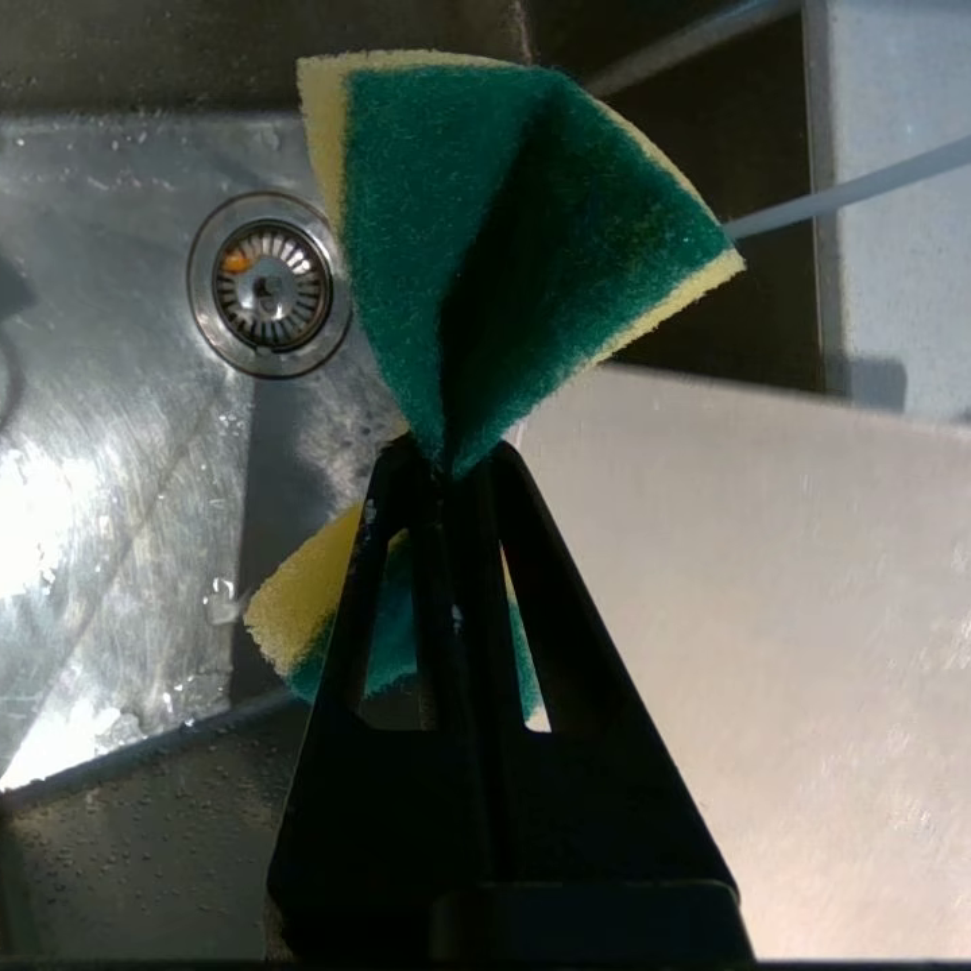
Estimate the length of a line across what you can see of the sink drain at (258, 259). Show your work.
Actual size ≈ 10.9 cm
Endpoints: (238, 197), (295, 374)
Size in the image = sqrt((295 - 238)^2 + (374 - 197)^2) = 186 px
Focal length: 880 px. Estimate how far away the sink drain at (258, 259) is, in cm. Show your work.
Depth = focal length * actual size / size in the image = 880 * 10.9 / 186 = 51.6 cm
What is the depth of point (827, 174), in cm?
47.0
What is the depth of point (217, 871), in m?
0.419
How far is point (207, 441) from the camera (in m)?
0.519
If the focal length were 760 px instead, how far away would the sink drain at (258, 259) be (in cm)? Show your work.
Depth = focal length * actual size / size in the image = 760 * 10.9 / 186 = 44.5 cm
